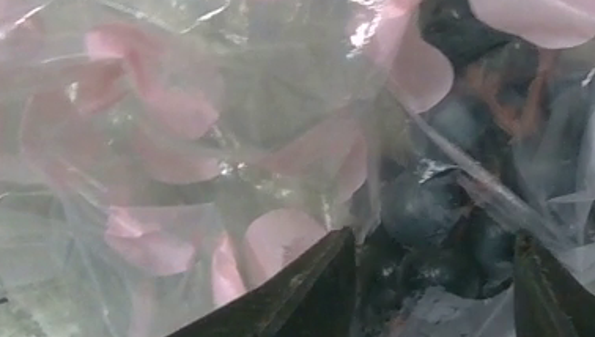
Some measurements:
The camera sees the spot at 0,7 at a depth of 0.20 m.
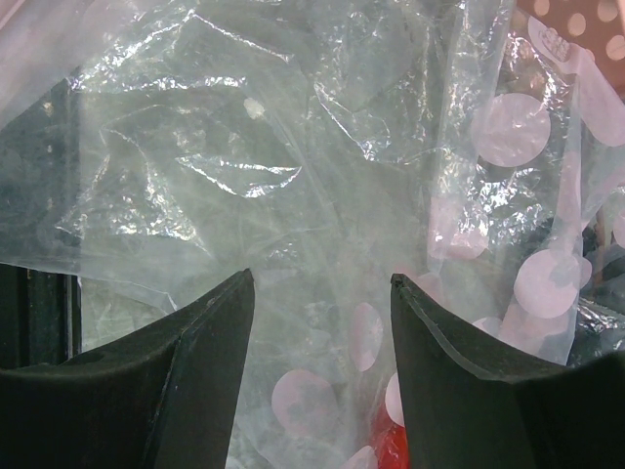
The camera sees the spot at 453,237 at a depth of 0.15 m.
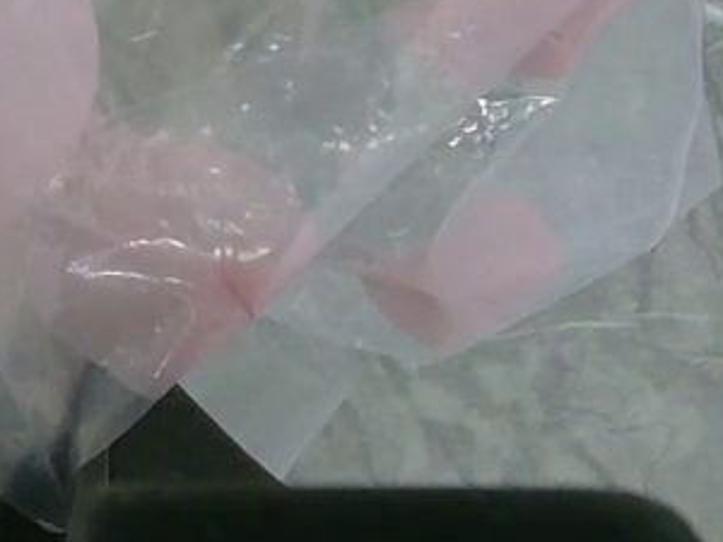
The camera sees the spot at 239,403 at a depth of 0.21 m.
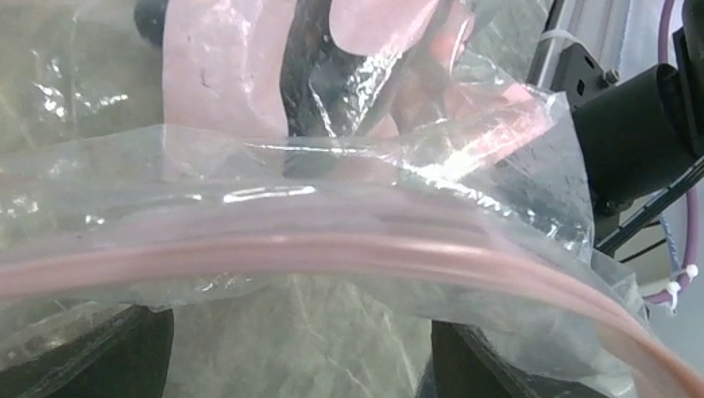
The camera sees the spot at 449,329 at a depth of 0.12 m.
